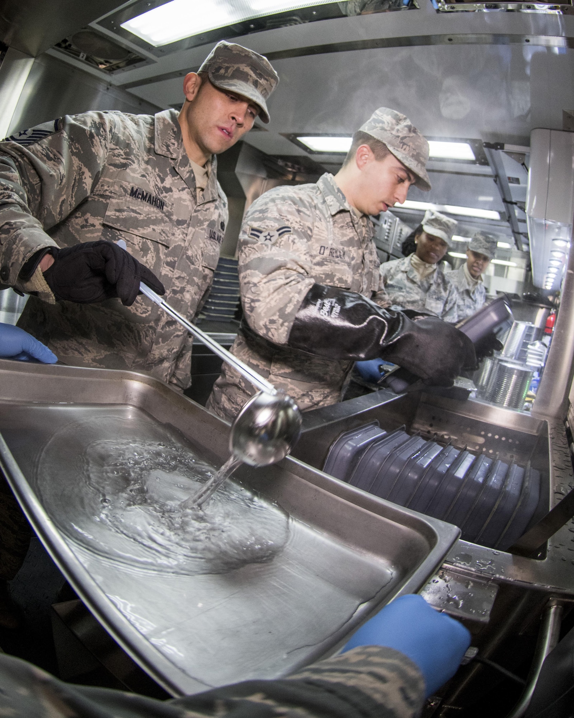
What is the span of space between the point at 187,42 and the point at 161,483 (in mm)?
2018

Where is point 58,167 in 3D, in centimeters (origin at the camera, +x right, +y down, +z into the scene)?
(-70, -59, 135)

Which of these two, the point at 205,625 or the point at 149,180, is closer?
the point at 205,625

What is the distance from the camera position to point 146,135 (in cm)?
168

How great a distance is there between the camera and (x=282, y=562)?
2.31ft

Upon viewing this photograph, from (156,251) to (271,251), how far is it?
58 centimetres

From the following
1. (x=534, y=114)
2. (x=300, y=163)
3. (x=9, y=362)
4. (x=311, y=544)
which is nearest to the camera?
(x=311, y=544)

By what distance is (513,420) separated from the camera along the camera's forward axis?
184 centimetres

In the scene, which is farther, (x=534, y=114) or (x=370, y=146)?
(x=534, y=114)

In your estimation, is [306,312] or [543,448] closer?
[306,312]

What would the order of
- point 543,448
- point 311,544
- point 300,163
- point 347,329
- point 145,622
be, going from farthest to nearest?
point 300,163
point 543,448
point 347,329
point 311,544
point 145,622

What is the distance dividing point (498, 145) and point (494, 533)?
214cm

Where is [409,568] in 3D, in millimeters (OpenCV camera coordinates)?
(191, 326, 687)

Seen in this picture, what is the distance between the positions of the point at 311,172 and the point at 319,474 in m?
2.99

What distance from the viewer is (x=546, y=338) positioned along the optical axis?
141 inches

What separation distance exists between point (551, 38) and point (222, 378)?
65.6 inches

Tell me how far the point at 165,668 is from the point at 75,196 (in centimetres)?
148

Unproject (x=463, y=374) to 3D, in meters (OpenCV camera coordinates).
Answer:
(0.94, 0.08, 2.33)

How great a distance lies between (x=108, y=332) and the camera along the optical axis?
1.70 meters

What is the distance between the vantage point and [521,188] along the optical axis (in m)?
3.09

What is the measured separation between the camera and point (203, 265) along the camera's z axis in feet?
6.07

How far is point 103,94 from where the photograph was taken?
232cm

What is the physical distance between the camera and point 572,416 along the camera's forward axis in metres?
1.64
